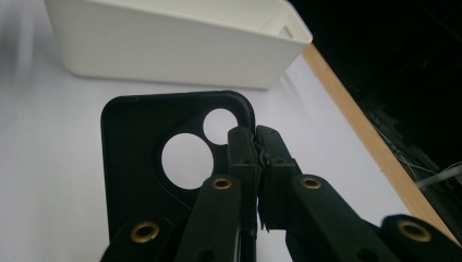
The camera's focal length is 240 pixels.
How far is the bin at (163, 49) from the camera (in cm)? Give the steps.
Real size ~ 26.3 cm
Opposite edges: (59, 44), (307, 44)
Apparent size = 307 - 59 = 248 px
Depth = focal length * real size / apparent size = 240 * 26.3 / 248 = 25.5 cm
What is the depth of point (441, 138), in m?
1.614
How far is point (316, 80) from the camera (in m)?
0.440
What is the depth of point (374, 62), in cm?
131.4
